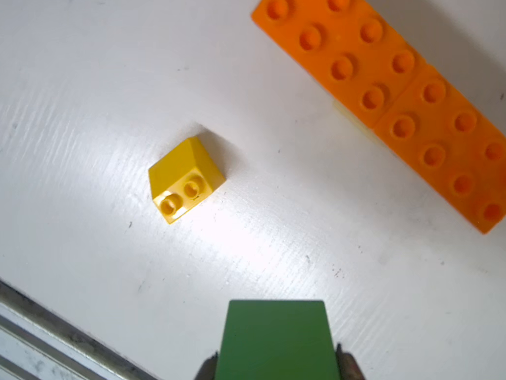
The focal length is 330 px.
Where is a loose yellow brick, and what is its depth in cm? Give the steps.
Position in the image: (186, 179)
Edge pixels: (164, 156), (199, 202)
Size in the image = √((199 − 164)² + (202 − 156)²) = 58 px
Real size ≈ 3.2 cm
Distance from the camera = focal length × real size / size in the image = 330 × 3.2 / 58 = 18.2 cm
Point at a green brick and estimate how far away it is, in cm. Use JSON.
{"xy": [277, 348], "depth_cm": 9.2}
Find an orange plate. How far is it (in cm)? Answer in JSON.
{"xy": [394, 83], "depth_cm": 13.1}
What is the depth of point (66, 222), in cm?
21.4
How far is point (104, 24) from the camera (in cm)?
18.7
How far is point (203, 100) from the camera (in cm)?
19.2
